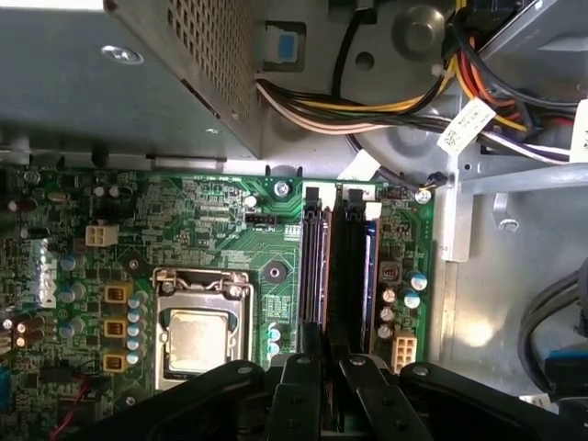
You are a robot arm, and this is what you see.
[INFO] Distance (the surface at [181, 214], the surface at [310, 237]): 6.9 cm
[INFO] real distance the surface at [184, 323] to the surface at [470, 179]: 16.1 cm
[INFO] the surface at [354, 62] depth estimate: 19.2 cm
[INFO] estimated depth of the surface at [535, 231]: 20.2 cm
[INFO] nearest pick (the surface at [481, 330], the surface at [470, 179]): the surface at [470, 179]
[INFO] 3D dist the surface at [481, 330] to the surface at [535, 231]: 6.3 cm
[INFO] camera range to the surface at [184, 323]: 18.7 cm
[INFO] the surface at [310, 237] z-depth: 17.5 cm
